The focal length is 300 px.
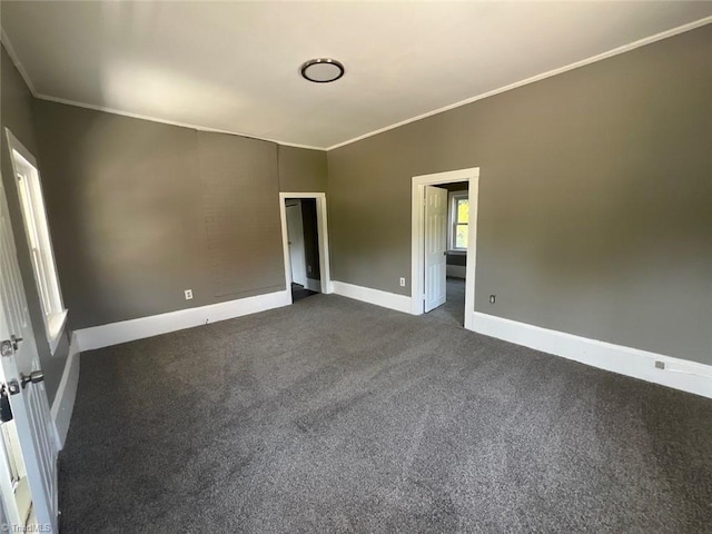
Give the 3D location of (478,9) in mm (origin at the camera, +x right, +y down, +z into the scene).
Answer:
(764, -1600, 1851)

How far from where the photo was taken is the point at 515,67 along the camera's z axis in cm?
260

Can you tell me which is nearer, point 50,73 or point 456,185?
point 50,73

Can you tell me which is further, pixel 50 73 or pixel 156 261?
pixel 156 261

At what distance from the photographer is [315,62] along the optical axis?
7.78ft

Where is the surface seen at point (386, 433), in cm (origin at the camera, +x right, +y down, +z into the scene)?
(20, 110, 198)

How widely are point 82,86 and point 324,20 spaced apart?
2.45 m

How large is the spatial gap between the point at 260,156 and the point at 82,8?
9.18 ft

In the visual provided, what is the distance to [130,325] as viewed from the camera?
3.62 metres

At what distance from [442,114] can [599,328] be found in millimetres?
2818

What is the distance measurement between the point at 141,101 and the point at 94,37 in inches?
46.5

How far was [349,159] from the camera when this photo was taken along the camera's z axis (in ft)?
16.1

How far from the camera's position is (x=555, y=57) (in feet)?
8.05

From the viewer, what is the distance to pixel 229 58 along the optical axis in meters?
2.30

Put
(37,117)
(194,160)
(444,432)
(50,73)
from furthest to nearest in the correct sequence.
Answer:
(194,160) > (37,117) > (50,73) > (444,432)

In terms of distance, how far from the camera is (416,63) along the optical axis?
2.48 meters

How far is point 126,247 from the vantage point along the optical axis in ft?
11.6

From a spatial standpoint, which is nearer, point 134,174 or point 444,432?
point 444,432

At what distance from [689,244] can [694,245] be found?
0.10 ft

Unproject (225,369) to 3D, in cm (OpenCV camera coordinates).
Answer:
(-127, 100, 289)

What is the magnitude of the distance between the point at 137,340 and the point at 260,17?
3.66 m

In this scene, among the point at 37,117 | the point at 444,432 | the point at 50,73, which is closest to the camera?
the point at 444,432

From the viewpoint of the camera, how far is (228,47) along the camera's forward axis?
216cm
